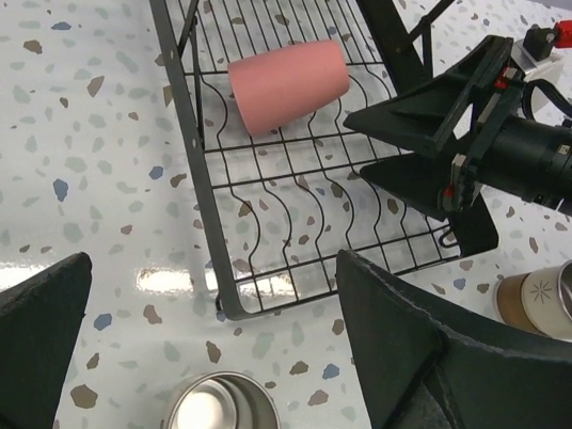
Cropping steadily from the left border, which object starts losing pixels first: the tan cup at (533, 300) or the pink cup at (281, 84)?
the pink cup
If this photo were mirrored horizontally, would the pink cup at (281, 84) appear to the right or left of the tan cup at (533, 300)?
right
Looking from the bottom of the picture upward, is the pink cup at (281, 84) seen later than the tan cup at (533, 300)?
yes
